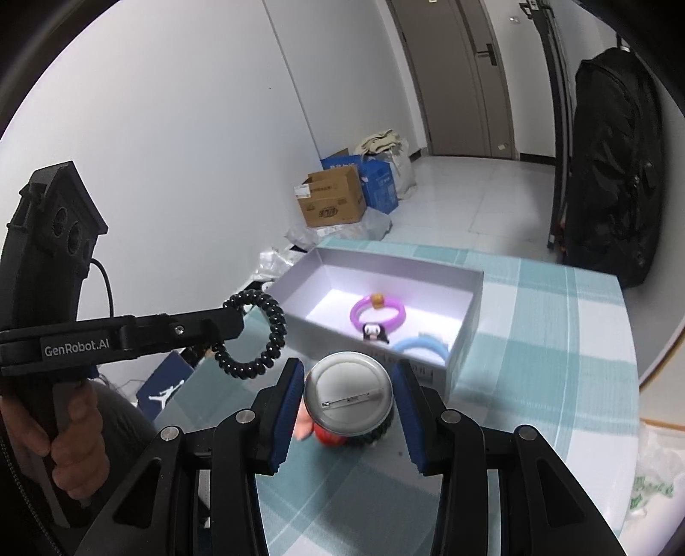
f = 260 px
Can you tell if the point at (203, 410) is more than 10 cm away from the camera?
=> yes
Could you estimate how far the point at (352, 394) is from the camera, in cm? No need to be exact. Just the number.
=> 12
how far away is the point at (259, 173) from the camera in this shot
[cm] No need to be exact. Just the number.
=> 100
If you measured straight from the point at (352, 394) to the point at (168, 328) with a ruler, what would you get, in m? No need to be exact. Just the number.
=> 0.09
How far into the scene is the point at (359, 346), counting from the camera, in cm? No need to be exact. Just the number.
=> 18
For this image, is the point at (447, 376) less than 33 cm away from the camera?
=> yes
